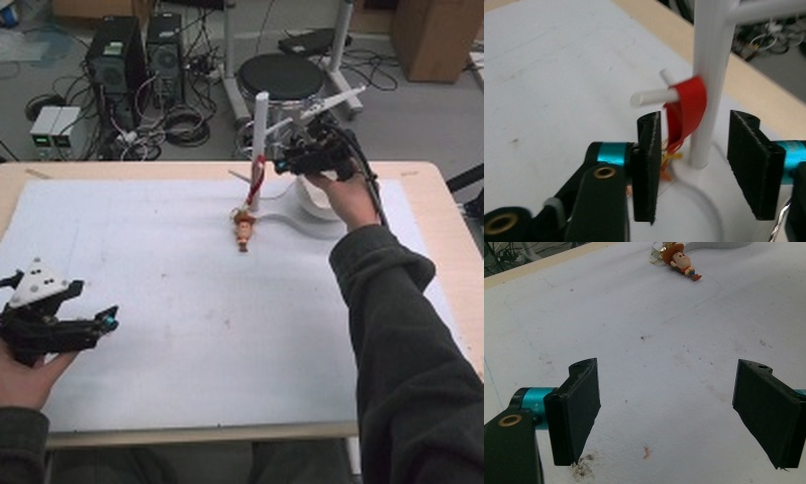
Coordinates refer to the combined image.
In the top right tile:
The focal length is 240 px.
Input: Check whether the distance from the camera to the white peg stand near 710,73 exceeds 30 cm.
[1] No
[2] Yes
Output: 1
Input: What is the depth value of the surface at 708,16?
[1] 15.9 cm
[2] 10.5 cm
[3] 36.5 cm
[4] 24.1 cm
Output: 2
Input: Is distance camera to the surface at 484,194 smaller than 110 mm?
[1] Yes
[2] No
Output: 2
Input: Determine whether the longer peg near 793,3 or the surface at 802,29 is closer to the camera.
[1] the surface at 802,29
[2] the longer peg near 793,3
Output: 2
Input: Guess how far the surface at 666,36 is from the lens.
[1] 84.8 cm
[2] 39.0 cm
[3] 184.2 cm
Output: 2
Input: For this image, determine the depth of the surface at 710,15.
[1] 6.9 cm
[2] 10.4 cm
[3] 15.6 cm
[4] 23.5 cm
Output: 2
